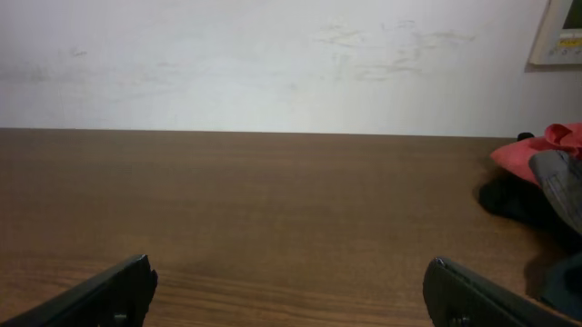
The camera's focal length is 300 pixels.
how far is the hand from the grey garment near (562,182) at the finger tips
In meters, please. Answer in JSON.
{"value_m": 0.396}
